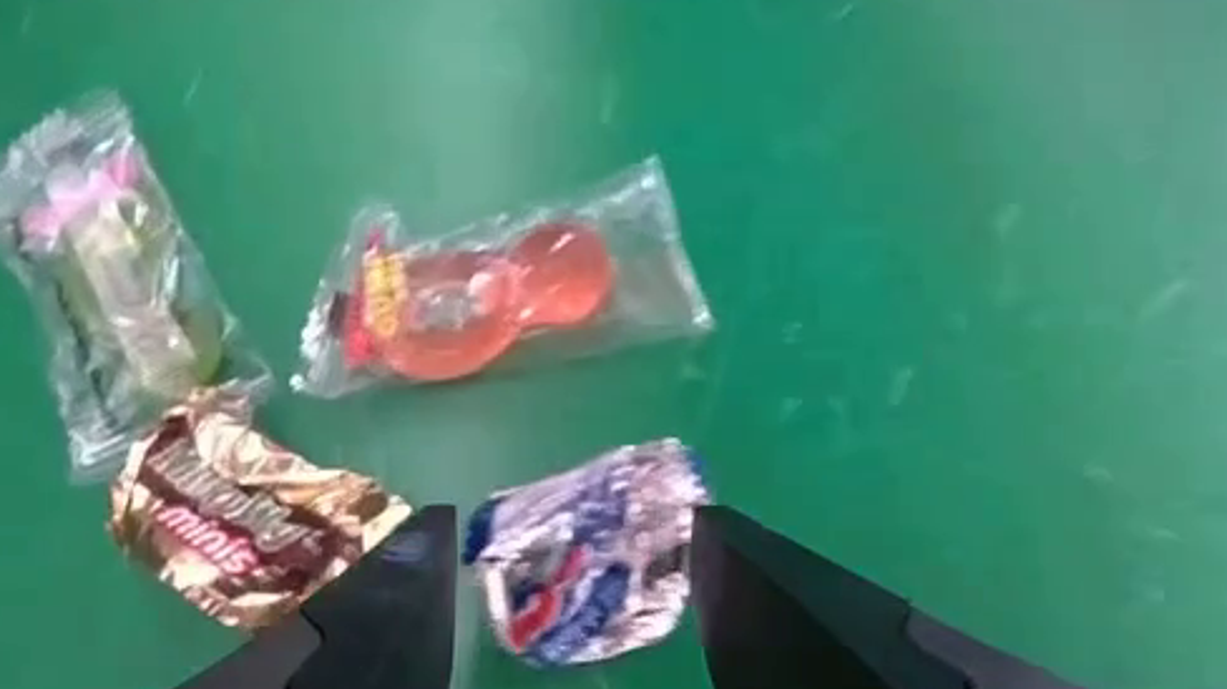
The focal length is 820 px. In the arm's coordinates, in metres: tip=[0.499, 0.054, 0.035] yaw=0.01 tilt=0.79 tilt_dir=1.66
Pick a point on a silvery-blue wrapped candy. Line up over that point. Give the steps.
Silvery-blue wrapped candy: at (587, 549)
Where the gripper would land: (596, 584)
Offset right in the image: about -0.001 m
Offset up in the image: about 0.005 m
Image right, in the arm's axes = (cos(yaw), sin(yaw)) = (cos(0.01), sin(0.01)) = (1.000, 0.010)
Image up, in the arm's axes = (-sin(yaw), cos(yaw)) = (-0.010, 1.000)
Move = offset right * image right + offset up * image up = -0.001 * (1.000, 0.010) + 0.005 * (-0.010, 1.000) = (-0.001, 0.005) m
New position = tip + move = (0.499, 0.054) + (-0.001, 0.005) = (0.498, 0.059) m
Distance to move = sqrt((-0.001)^2 + 0.005^2) = 0.005 m
Lined up before moving (within 0.02 m)? 0.005 < 0.02, so yes
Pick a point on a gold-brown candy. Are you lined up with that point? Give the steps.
Gold-brown candy: at (240, 511)
Where the gripper would land: (596, 584)
Offset right in the image: about -0.055 m
Offset up in the image: about 0.012 m
Image right, in the arm's axes = (cos(yaw), sin(yaw)) = (cos(0.01), sin(0.01)) = (1.000, 0.010)
Image up, in the arm's axes = (-sin(yaw), cos(yaw)) = (-0.010, 1.000)
Move = offset right * image right + offset up * image up = -0.055 * (1.000, 0.010) + 0.012 * (-0.010, 1.000) = (-0.055, 0.011) m
New position = tip + move = (0.499, 0.054) + (-0.055, 0.011) = (0.444, 0.065) m
Distance to move = sqrt((-0.055)^2 + 0.011^2) = 0.056 m
Lined up (within 0.02 m)? 0.056 >= 0.02, so no
